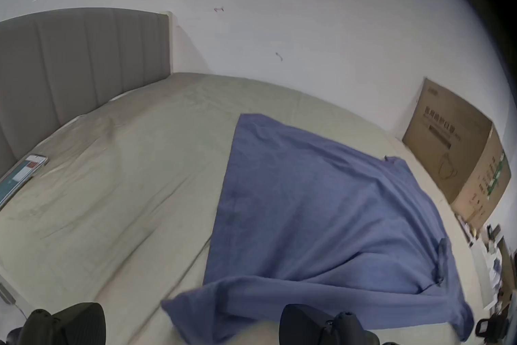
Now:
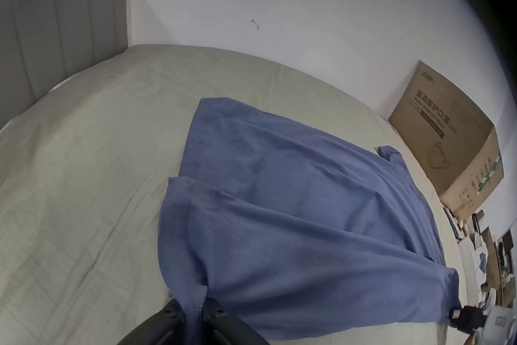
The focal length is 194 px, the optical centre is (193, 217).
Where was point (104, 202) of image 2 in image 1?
[179, 165]
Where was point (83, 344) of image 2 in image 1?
[160, 245]
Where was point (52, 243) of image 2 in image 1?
[138, 185]
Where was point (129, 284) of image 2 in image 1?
[200, 208]
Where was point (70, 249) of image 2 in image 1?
[154, 188]
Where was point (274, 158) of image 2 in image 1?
[295, 152]
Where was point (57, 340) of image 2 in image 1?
[136, 244]
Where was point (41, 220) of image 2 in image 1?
[127, 172]
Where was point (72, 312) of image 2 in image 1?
[153, 224]
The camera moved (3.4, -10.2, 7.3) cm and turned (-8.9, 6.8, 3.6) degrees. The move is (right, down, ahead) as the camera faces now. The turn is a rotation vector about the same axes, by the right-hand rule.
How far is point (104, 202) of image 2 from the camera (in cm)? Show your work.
In image 1: (179, 165)
Lens distortion: too large to triangulate
Depth: about 18.9 cm
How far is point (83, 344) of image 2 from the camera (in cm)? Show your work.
In image 1: (160, 245)
Lens distortion: too large to triangulate
Depth: about 11.9 cm
